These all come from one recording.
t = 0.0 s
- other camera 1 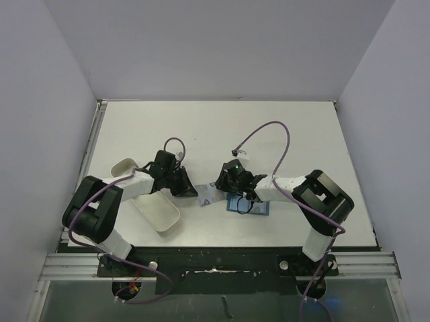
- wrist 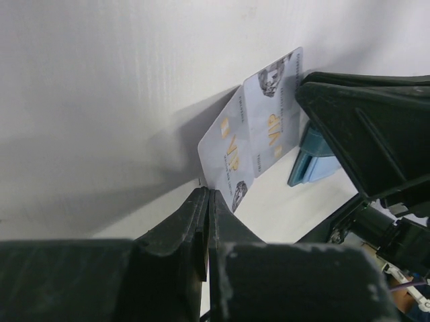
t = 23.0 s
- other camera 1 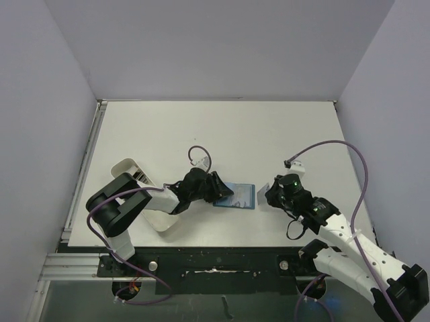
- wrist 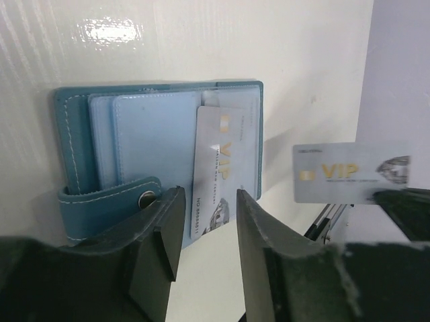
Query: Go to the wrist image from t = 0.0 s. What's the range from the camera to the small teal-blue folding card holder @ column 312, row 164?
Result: 9.6 inches
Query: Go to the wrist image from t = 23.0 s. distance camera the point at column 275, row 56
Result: 9.2 inches
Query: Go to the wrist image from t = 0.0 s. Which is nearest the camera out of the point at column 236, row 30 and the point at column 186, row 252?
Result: the point at column 186, row 252
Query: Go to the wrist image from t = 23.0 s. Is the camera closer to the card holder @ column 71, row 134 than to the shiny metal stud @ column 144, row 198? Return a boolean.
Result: true
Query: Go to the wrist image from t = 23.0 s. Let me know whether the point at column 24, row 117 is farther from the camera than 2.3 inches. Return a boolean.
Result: true
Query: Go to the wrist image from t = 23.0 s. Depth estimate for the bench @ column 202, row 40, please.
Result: 6.4 inches
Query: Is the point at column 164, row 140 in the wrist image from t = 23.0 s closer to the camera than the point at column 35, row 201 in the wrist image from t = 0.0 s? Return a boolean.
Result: false
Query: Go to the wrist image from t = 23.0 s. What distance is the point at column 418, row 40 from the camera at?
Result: 19.4 inches
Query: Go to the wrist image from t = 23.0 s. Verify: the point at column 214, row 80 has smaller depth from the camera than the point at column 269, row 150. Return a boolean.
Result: true
